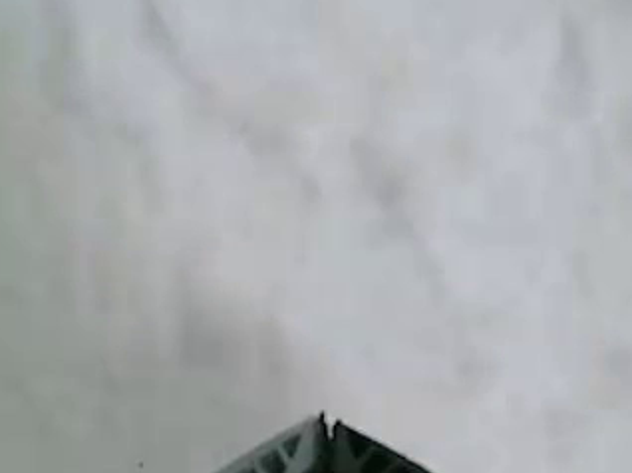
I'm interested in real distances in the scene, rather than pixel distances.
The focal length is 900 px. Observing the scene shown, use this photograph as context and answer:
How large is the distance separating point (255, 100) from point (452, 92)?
0.117ft

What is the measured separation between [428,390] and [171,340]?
4.8 cm

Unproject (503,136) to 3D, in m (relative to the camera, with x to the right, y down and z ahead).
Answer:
(0.032, -0.017, 0.152)

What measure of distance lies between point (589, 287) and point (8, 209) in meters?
0.11

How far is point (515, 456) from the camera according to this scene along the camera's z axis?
0.487 ft

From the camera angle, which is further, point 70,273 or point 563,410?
point 70,273

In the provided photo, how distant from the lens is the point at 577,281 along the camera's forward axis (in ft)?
0.48

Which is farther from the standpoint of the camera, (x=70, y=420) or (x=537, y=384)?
(x=70, y=420)

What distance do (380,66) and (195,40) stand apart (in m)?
0.04

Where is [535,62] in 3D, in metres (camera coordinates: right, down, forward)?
(0.037, -0.029, 0.151)

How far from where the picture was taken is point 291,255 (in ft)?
0.53

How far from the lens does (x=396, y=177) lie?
15.7 centimetres

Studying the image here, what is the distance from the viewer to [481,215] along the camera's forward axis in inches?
5.99

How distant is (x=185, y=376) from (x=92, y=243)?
31 millimetres

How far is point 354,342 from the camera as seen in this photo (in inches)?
6.18

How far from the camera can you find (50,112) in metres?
0.18

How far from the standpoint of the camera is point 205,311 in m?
0.17

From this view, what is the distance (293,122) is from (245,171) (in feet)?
0.04

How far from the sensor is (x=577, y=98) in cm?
14.9

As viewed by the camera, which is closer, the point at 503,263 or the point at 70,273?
the point at 503,263

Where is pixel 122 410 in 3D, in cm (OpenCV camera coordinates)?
(-3.6, 3.2, 16.8)
